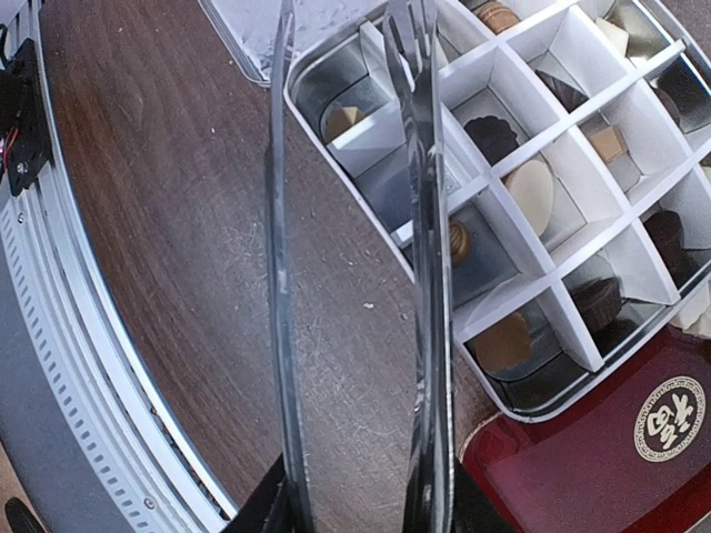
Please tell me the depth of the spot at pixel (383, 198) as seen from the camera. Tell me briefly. Looking through the camera, the spot at pixel (383, 198) is about 0.188 m away.
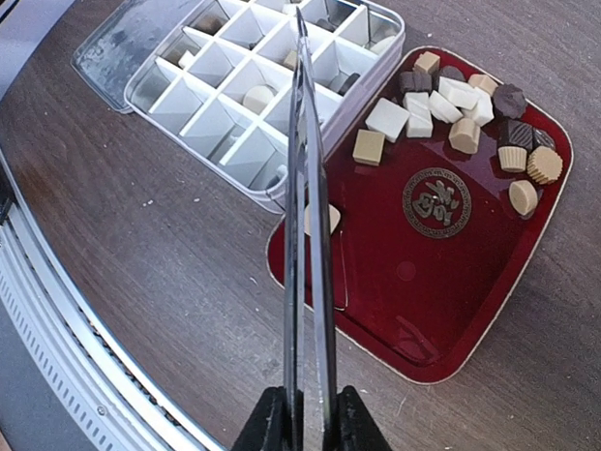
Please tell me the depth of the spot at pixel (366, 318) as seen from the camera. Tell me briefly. Looking through the camera, the spot at pixel (366, 318) is about 0.230 m away.
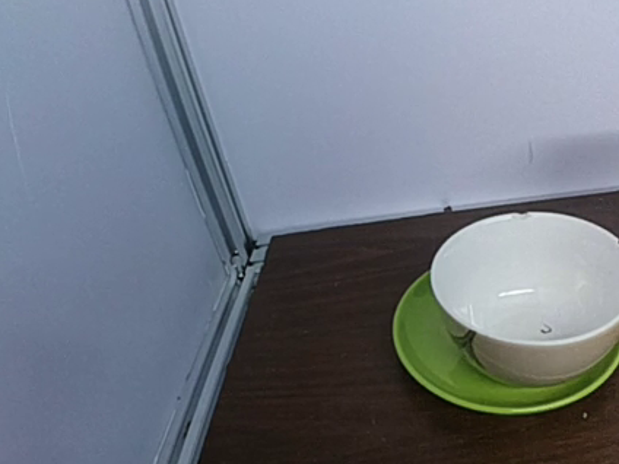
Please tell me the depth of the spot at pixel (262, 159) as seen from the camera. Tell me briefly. Looking through the camera, the spot at pixel (262, 159) is about 0.491 m away.
